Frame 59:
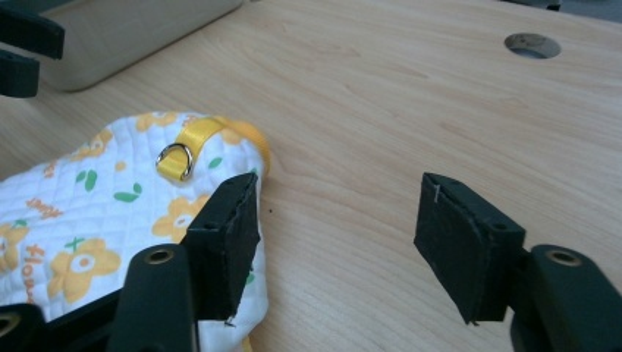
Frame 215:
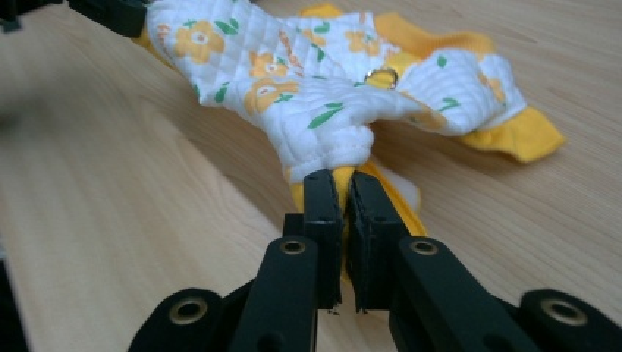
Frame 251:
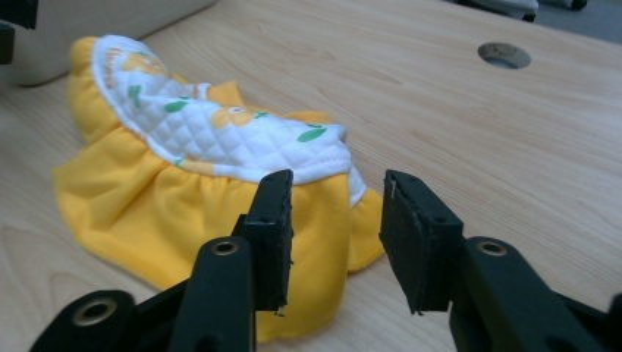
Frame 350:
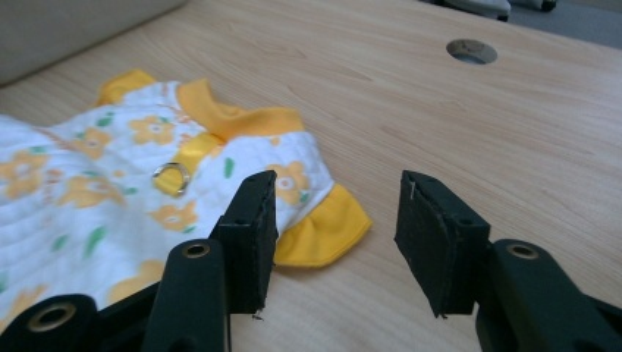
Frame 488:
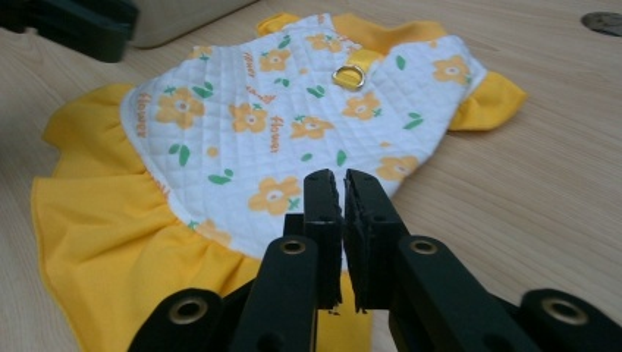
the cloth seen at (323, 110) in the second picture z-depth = 137 mm.
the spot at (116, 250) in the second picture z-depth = 188 mm.
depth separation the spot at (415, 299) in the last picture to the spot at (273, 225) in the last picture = 104 mm.
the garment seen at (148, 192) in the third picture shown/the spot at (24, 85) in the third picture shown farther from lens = The spot at (24, 85) in the third picture shown.
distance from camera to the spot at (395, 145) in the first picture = 238 mm.
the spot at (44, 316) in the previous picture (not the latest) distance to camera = 54 mm.
